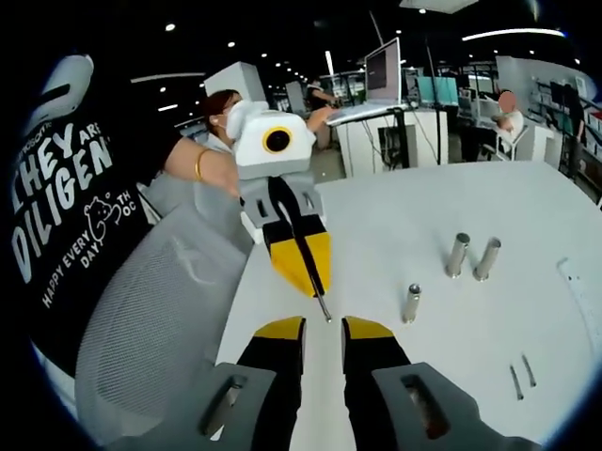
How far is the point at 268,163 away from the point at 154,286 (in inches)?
9.19

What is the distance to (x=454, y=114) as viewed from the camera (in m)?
2.95

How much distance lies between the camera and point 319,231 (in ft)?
0.54

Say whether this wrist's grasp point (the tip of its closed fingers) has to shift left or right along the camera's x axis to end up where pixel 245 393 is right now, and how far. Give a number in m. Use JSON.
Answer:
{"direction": "left", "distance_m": 0.026}

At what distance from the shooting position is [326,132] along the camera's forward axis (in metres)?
3.36

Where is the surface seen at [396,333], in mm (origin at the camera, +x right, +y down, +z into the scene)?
(95, 117, 192)

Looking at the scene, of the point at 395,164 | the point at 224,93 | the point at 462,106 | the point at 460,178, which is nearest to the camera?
the point at 460,178

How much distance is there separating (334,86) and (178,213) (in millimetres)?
5208

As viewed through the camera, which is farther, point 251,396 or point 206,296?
point 206,296

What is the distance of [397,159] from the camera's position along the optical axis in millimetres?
2292

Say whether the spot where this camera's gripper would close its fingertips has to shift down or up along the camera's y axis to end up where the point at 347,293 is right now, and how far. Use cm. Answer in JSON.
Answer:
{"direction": "down", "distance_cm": 2.3}

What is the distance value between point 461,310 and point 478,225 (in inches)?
7.30

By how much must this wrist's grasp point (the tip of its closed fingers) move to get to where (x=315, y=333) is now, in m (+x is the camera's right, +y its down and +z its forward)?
(-0.001, 0.063, 0.095)

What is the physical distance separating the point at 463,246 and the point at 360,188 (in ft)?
1.05

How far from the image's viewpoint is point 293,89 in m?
3.92

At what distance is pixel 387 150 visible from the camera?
2297mm

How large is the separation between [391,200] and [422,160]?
72.36 inches

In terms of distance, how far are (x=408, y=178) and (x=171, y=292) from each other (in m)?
0.56

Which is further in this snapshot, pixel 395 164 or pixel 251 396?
pixel 395 164

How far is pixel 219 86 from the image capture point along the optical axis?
3200 millimetres

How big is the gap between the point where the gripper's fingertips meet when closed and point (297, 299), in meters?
0.15

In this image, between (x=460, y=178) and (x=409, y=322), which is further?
(x=460, y=178)

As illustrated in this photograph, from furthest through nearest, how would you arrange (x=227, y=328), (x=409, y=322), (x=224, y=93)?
(x=224, y=93)
(x=227, y=328)
(x=409, y=322)

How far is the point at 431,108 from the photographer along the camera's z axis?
1.61 meters

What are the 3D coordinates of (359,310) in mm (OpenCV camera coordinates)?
(58, 100, 231)

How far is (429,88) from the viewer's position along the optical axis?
116.7 centimetres

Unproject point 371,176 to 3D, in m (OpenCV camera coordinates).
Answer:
(0.159, -0.148, 0.518)
